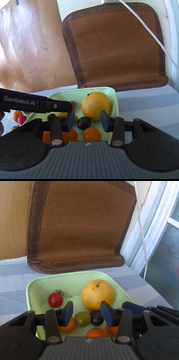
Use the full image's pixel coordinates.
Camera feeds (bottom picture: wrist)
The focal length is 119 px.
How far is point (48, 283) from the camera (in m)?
0.205
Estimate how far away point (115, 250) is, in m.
0.507
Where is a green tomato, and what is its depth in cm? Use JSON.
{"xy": [82, 319], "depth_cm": 18.1}
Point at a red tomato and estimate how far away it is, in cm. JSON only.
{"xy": [55, 299], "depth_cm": 19.9}
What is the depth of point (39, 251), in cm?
32.7
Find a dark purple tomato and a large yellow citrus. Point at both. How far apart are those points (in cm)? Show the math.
Dark purple tomato: pixel (96, 318), depth: about 18.9 cm
Large yellow citrus: pixel (97, 294), depth: about 19.8 cm
Difference across the image: about 4.0 cm
Depth difference = 19.8 - 18.9 = 0.9 cm
Total distance = sqrt(difference across the image^2 + depth difference^2) = sqrt(4.0^2 + 0.9^2) = 4.1 cm
